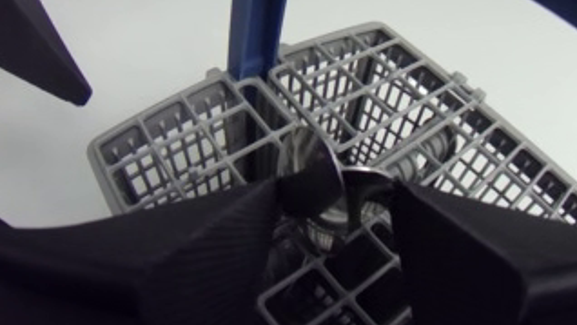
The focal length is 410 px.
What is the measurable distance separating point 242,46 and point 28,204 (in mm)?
211

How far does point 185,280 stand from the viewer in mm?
70

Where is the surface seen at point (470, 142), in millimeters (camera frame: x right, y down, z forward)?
(76, -6, 161)

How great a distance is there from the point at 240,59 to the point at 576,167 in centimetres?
29.5

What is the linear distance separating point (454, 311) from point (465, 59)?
344mm

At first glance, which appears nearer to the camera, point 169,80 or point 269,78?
point 269,78

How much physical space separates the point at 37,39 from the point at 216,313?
0.424ft

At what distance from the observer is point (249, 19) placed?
0.426 feet

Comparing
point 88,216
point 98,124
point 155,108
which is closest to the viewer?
point 155,108

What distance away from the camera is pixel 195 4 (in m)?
0.386

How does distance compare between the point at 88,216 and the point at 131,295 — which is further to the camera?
the point at 88,216

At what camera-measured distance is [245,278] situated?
0.106 m

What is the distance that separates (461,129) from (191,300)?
13.5 cm

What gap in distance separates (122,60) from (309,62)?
0.659 feet

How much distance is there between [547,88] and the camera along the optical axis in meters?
0.352

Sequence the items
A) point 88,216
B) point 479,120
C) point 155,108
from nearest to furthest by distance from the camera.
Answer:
point 479,120, point 155,108, point 88,216

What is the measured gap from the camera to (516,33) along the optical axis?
0.402 metres

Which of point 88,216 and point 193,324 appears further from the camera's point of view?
point 88,216

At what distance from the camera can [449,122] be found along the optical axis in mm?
166

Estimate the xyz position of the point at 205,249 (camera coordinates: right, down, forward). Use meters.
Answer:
(-0.016, 0.018, 0.080)

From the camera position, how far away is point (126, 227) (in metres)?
0.077

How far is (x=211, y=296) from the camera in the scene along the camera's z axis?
8.3cm

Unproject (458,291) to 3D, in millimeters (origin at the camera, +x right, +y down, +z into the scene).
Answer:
(34, 28, 77)
